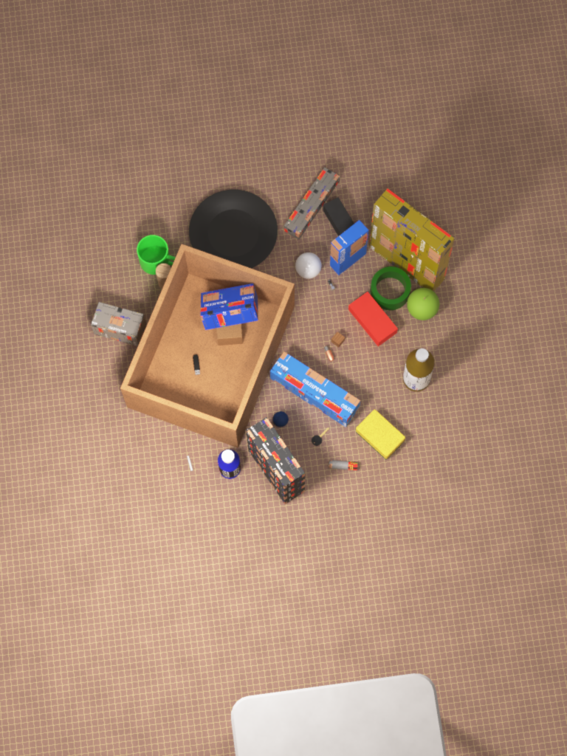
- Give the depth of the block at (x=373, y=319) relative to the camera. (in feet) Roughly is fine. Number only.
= 14
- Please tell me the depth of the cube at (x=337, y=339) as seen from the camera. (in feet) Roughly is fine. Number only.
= 14
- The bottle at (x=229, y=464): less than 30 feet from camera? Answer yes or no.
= Yes
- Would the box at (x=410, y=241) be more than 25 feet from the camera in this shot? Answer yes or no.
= No
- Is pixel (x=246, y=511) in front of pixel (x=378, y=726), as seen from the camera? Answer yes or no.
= No
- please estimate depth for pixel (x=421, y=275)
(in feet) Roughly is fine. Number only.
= 14
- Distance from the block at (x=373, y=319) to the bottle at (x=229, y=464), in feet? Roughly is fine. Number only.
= 2
